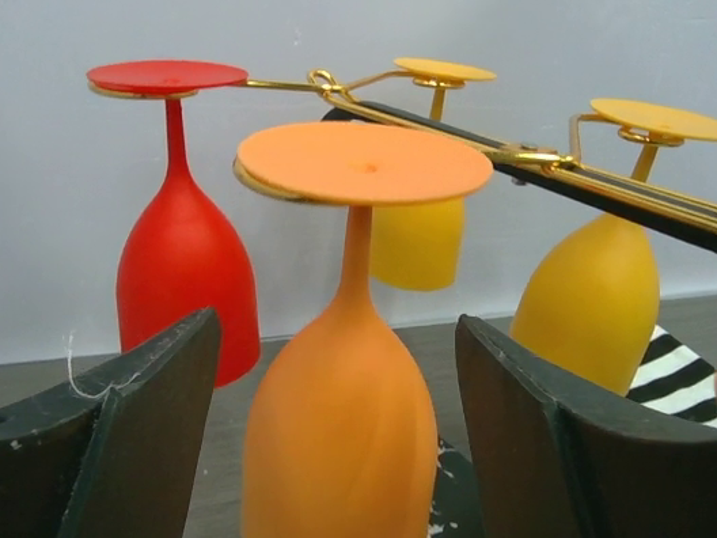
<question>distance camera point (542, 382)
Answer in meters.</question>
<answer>Roughly 0.095 m.</answer>
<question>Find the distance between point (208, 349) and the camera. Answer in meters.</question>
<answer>Roughly 0.137 m.</answer>
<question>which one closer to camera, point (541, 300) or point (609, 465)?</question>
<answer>Point (609, 465).</answer>
